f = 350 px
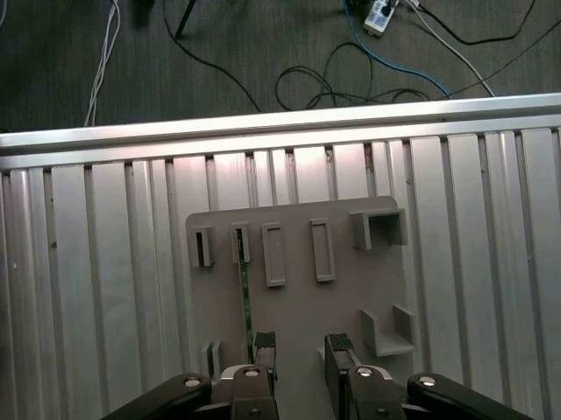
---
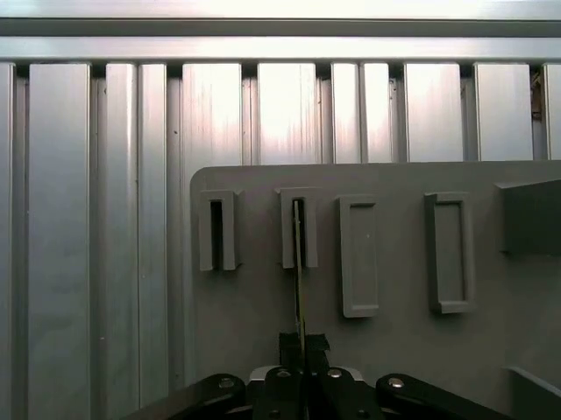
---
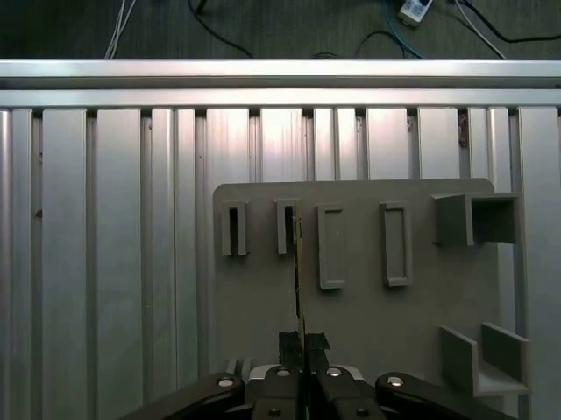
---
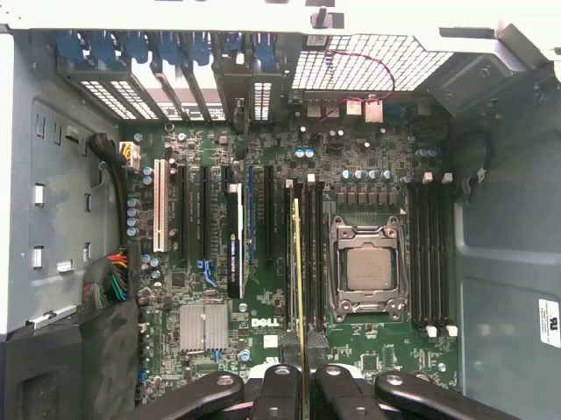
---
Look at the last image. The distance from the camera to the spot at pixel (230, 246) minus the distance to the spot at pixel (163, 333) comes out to -2.4 inches.
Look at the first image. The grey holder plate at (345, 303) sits 13.3 inches from the camera.
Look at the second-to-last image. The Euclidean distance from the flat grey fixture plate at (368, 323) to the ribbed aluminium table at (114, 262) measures 7.4 inches.
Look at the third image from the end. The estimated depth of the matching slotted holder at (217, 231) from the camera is 6.4 inches.
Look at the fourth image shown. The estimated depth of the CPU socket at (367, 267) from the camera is 13.2 inches.
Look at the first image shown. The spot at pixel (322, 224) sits 13.0 inches from the camera.
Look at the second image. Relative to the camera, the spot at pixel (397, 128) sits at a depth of 7.5 inches.
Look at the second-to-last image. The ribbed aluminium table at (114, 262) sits 9.9 inches from the camera.
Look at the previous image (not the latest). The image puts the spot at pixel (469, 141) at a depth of 10.5 inches.
